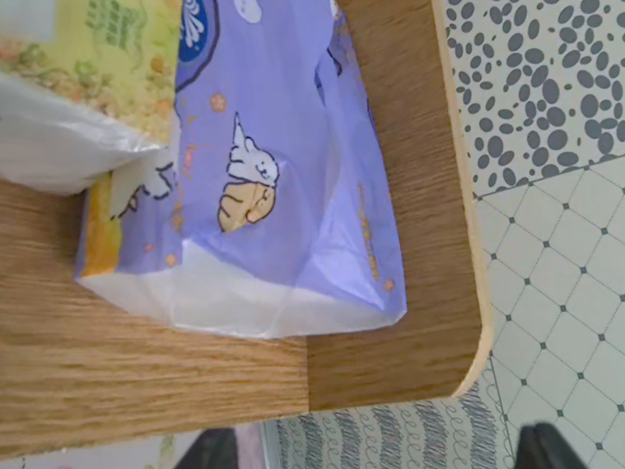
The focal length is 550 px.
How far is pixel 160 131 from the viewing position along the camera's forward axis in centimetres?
14.0

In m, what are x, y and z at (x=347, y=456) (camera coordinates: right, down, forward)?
(0.047, 0.237, 0.696)

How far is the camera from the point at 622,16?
481 mm

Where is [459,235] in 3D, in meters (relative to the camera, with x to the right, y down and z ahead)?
(0.056, -0.001, 0.206)

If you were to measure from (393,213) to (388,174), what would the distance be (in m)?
0.016

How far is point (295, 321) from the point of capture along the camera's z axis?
0.637ft

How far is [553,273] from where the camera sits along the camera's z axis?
1.755 ft

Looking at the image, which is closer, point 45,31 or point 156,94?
point 45,31

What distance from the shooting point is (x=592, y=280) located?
51.3 centimetres

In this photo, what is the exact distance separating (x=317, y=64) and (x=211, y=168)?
2.29 inches

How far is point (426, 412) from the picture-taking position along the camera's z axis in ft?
2.066

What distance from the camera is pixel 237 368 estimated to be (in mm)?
211

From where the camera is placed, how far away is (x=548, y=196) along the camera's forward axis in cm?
53.4

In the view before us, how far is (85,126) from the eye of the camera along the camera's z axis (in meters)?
0.126

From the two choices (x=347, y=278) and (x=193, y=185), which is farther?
(x=347, y=278)

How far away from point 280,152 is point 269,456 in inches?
22.95

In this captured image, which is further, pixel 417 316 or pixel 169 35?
pixel 417 316

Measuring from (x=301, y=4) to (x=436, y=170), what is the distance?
7.9 cm

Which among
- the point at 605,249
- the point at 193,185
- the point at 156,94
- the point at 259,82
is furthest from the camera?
the point at 605,249

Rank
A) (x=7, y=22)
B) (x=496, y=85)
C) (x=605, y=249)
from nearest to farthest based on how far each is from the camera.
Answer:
(x=7, y=22)
(x=605, y=249)
(x=496, y=85)

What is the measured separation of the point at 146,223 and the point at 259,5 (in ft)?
0.276

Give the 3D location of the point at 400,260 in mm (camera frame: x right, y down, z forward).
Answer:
(34, 8, 212)

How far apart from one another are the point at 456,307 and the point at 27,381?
5.22 inches
